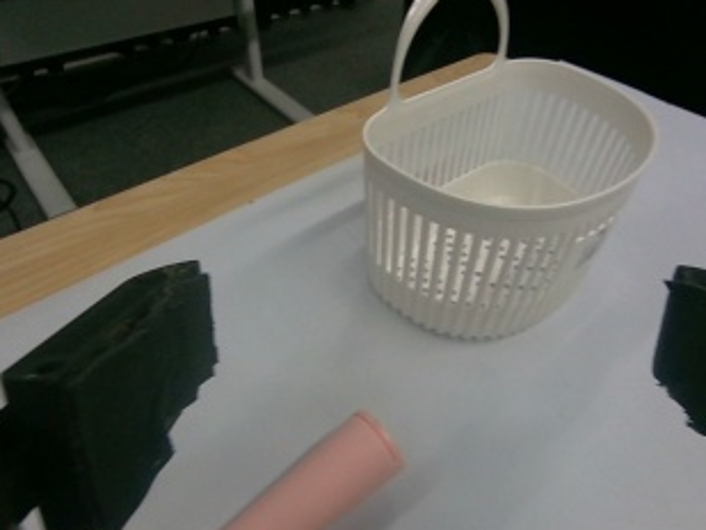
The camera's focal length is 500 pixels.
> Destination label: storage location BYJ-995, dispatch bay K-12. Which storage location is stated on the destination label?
The stated storage location is BYJ-995.
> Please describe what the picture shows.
The picture shows a slotted plastic basket and a cylindrical object on a pale tabletop, with dark gripper jaws at the left and right edges.
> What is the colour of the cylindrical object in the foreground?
Light pink
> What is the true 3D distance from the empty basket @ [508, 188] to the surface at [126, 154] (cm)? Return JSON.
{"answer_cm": 146}
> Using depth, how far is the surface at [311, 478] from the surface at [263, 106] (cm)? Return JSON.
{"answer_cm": 171}
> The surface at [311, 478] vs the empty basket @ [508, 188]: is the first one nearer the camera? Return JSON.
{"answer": true}
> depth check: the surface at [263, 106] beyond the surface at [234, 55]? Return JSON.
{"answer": false}
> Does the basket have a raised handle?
Yes, a raised handle is visible on the basket.
